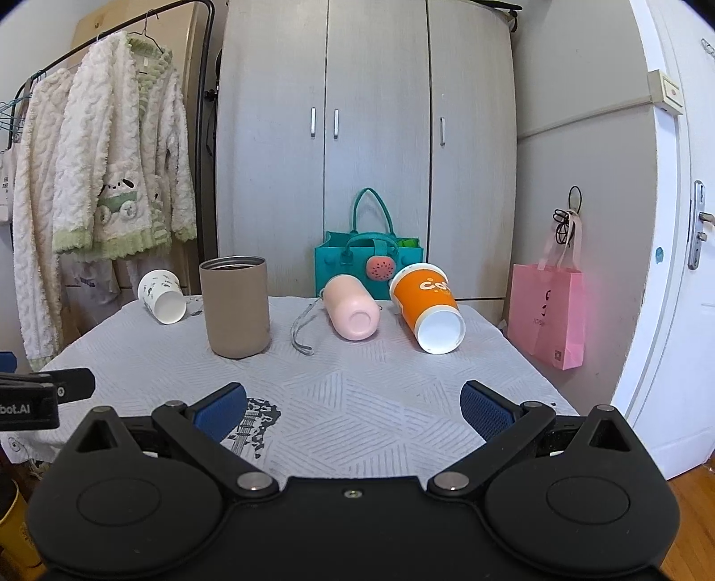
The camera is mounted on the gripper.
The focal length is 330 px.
The grey strap at (294, 332) lies at roughly 42.6 centimeters from the camera.
The grey patterned tablecloth at (358, 402) lies at a distance from the teal felt handbag at (364, 264) of about 63.5 centimeters.
The estimated width of the pink smooth bottle-shaped cup at (351, 306) is 5.8 centimeters.
In the real scene, the pink smooth bottle-shaped cup at (351, 306) and the pink paper bag at (548, 313) are separated by 70.3 centimeters, point to point.
Seen from the camera, the pink smooth bottle-shaped cup at (351, 306) lies at a depth of 39.5 centimeters.
